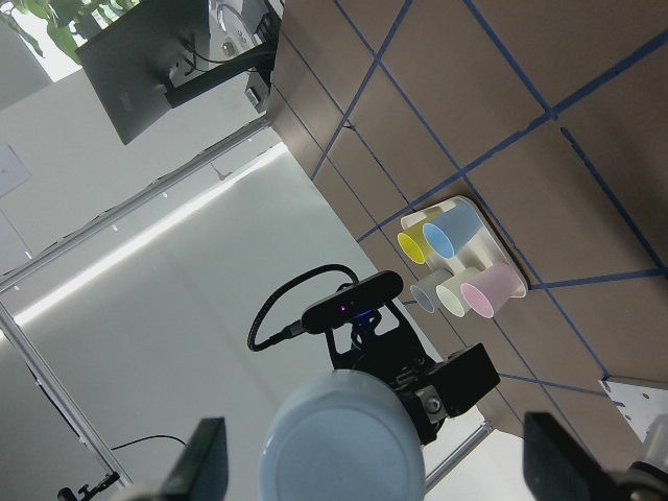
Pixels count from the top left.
Looking through the camera, point (626, 252) is about 625 millimetres away.
In this photo, of point (507, 195) and point (426, 400), the one closer to the camera is point (426, 400).
The extra depth of point (292, 85) over point (537, 185) is 499 millimetres.
The camera is separated from point (515, 364) by 1099 millimetres.
The range from the camera to point (49, 132) is 2439 millimetres.
The vector from point (49, 132) to point (626, 252) has a length of 2638 millimetres.
